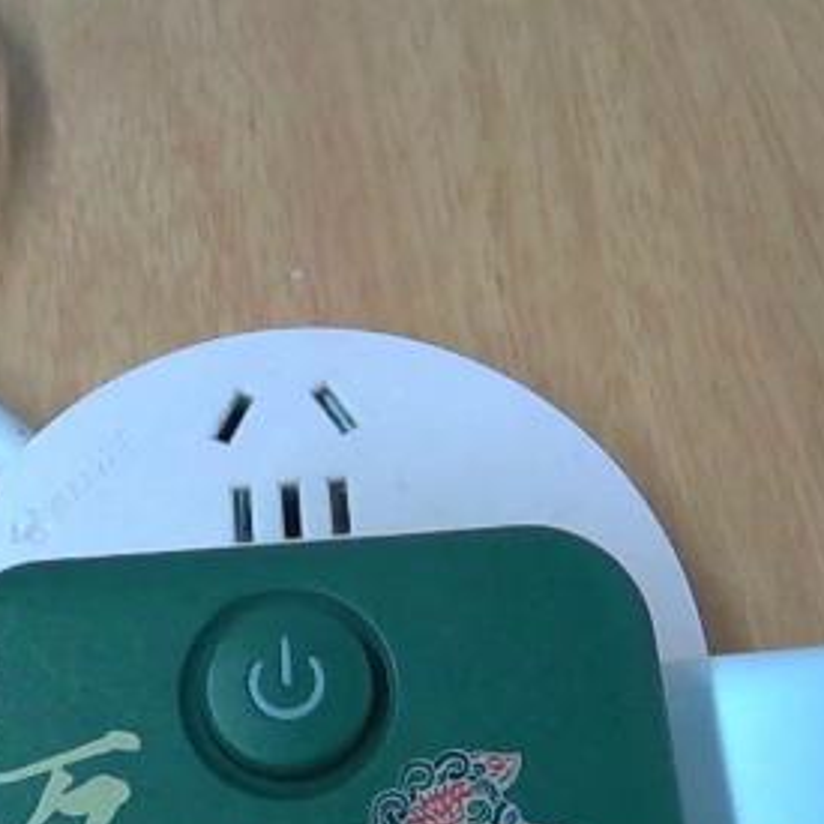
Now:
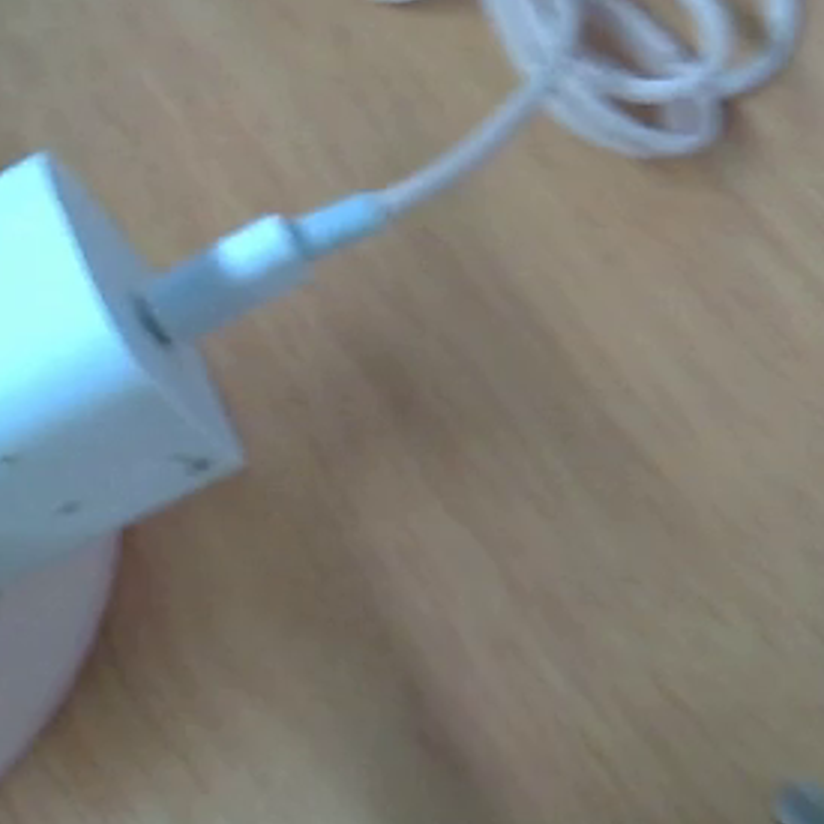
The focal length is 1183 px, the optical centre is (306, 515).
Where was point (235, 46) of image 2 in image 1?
out of view
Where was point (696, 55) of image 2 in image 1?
out of view
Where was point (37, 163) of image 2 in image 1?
out of view
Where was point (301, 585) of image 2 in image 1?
out of view
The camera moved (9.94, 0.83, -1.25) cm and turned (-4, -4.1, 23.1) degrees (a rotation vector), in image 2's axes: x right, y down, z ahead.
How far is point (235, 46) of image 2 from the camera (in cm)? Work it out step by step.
In image 1: out of view, so can't triangulate
Depth by eye ≈ 19.4 cm
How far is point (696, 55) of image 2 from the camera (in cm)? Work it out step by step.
In image 1: out of view, so can't triangulate
Depth by eye ≈ 17.4 cm
